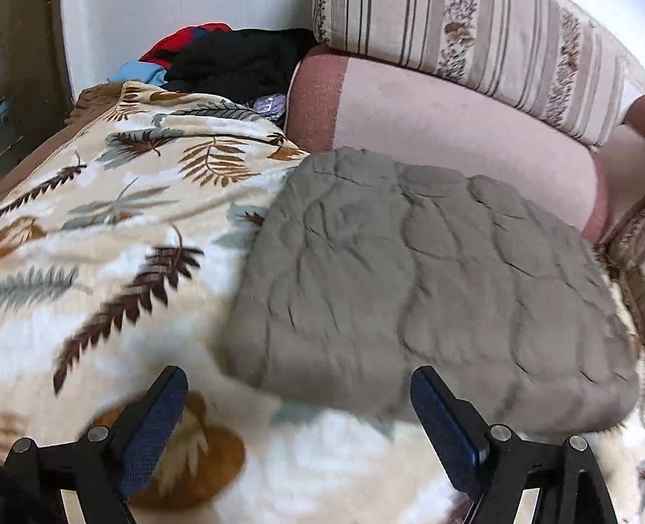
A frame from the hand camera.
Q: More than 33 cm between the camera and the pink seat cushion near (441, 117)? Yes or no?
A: yes
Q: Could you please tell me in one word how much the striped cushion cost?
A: Unknown
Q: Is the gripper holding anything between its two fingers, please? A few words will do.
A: No, it's empty.
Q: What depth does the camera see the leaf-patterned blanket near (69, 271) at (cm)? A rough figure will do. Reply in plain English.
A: The camera is 27 cm from the leaf-patterned blanket near (69, 271).
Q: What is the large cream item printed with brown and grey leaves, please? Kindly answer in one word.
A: Blanket
